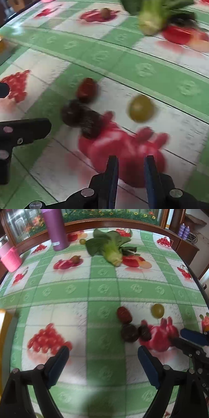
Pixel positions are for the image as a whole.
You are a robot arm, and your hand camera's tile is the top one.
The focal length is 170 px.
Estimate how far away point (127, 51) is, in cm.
22.3
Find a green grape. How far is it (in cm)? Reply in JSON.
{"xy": [140, 108], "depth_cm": 15.2}
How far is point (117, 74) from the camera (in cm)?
20.1
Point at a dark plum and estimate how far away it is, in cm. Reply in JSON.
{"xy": [72, 113], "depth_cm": 15.6}
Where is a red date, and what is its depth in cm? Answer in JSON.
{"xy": [86, 89], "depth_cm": 17.2}
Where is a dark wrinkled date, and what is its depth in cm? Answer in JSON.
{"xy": [92, 122], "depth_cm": 15.3}
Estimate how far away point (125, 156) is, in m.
0.15
